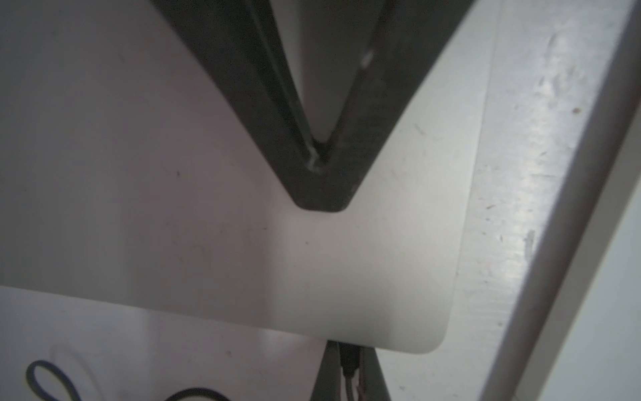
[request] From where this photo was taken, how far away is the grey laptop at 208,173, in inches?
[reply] 3.4 inches
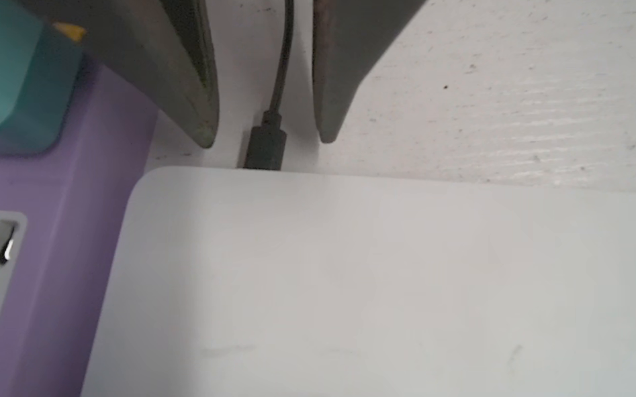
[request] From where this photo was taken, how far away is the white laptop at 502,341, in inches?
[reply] 4.2 inches
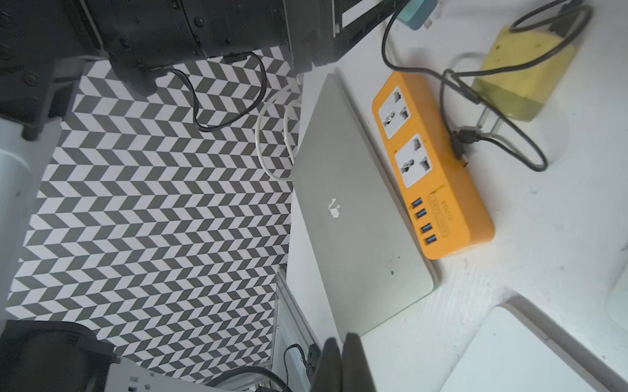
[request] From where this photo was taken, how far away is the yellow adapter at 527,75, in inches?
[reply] 6.6 inches
